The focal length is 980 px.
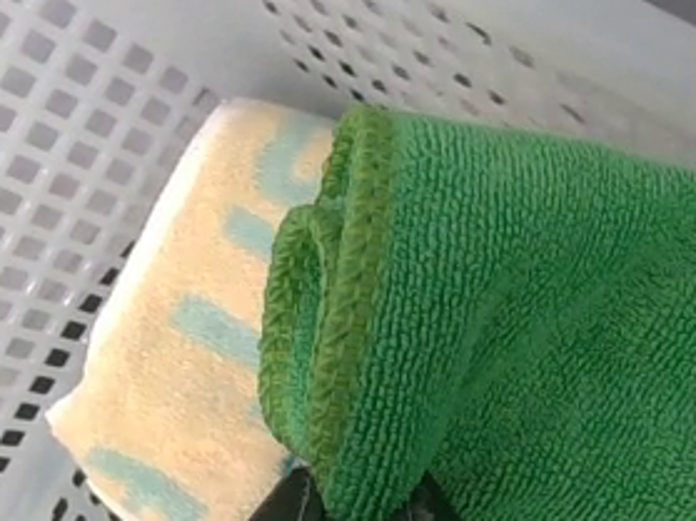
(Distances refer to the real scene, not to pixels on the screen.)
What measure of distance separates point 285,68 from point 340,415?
7.20 inches

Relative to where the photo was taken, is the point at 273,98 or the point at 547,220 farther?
the point at 273,98

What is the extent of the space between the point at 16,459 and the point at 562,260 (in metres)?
0.24

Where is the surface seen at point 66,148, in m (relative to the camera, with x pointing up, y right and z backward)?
(0.030, -0.077, -0.274)

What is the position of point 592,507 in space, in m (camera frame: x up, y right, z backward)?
(-0.035, 0.035, -0.136)

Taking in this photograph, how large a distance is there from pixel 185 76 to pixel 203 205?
0.139 ft

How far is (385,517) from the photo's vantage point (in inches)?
4.72

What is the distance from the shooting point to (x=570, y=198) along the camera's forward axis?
0.13 metres

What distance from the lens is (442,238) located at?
0.398ft

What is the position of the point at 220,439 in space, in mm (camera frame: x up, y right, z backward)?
(-49, -35, -264)

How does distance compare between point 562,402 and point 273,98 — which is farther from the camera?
point 273,98

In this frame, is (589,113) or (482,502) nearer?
(482,502)

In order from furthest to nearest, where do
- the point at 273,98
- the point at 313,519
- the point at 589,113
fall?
the point at 273,98, the point at 589,113, the point at 313,519

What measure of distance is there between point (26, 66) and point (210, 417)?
0.335ft

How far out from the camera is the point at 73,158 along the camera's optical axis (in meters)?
0.28

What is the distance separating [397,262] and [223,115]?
0.16 m

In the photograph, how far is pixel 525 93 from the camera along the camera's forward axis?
0.21 meters

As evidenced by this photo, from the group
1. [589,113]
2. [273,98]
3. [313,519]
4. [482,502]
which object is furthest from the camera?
[273,98]

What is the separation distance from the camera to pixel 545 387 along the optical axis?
0.14 metres

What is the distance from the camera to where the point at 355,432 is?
120 millimetres

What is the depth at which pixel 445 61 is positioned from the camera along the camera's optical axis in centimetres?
22.6

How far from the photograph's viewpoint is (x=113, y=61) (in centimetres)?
27.1

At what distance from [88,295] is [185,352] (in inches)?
2.05
